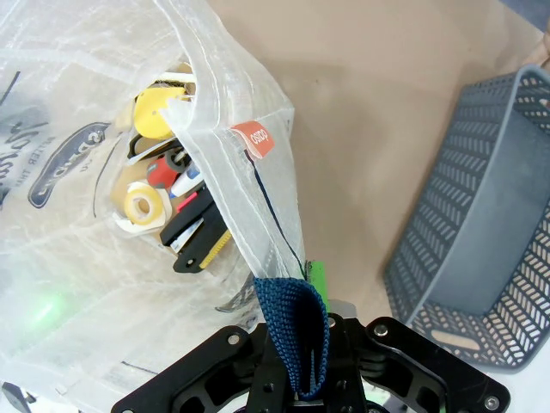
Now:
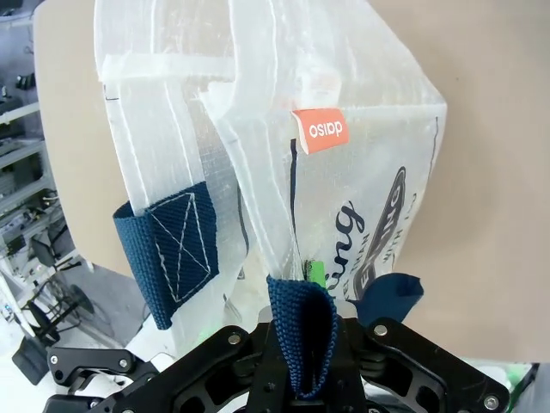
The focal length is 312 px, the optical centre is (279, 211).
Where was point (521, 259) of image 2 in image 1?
[367, 259]
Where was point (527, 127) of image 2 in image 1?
[387, 131]
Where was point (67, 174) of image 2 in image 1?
out of view
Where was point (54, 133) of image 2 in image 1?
out of view
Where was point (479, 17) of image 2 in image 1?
[363, 28]
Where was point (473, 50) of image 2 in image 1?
[348, 54]
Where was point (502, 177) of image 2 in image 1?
[353, 173]
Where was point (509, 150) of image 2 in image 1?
[364, 148]
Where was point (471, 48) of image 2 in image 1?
[346, 52]
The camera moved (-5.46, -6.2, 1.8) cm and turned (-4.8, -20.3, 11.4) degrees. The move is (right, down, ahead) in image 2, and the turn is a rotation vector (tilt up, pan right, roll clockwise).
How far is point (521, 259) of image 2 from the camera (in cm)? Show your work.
Same point in image 1: (367, 259)
Lens distortion: too large to triangulate
Depth: about 29.5 cm
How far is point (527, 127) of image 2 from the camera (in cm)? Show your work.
Same point in image 1: (387, 131)
Lens distortion: too large to triangulate
Depth: about 24.8 cm
